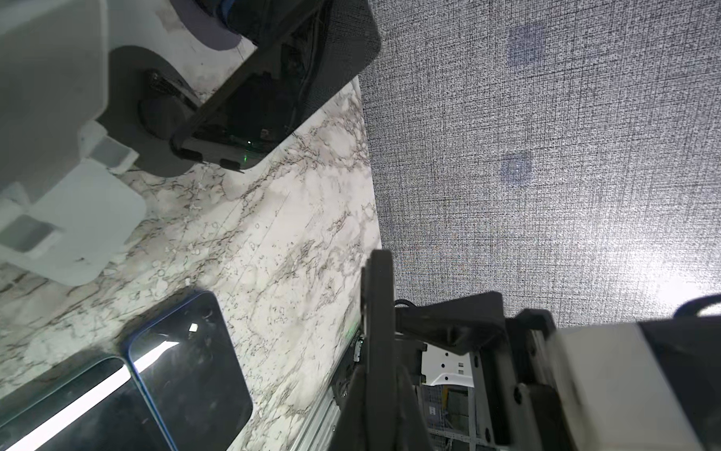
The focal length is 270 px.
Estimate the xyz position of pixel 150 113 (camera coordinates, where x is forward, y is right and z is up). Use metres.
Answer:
(0.211, -0.156, 0.078)

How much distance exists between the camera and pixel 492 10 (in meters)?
0.535

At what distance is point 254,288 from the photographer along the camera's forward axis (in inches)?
12.14

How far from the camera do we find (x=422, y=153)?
2.213 feet

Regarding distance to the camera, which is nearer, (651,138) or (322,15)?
(322,15)

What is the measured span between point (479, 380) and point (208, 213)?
264 mm

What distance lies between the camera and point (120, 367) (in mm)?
188

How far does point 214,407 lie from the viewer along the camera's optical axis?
0.823 feet

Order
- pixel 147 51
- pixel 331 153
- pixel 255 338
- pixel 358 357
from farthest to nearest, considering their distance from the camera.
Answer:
pixel 358 357, pixel 331 153, pixel 255 338, pixel 147 51

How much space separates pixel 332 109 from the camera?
487mm

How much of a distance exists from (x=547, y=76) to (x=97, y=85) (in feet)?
2.271

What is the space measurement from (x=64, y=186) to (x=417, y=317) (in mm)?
229

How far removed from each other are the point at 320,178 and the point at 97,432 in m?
0.344

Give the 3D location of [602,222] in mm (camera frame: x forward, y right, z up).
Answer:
(579, 558, 6)

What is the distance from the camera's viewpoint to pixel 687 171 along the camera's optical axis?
49.8 centimetres

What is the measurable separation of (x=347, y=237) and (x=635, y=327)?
1.528 feet

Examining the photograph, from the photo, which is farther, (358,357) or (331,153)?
(358,357)

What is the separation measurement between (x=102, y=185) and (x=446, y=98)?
0.620 meters

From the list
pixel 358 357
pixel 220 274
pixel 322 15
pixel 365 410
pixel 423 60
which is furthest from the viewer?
pixel 423 60

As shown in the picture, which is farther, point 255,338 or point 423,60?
point 423,60

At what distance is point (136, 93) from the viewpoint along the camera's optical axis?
20.5 centimetres

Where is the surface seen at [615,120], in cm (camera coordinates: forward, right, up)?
(51.6, 52.2, 20.2)

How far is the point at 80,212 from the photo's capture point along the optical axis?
180 mm
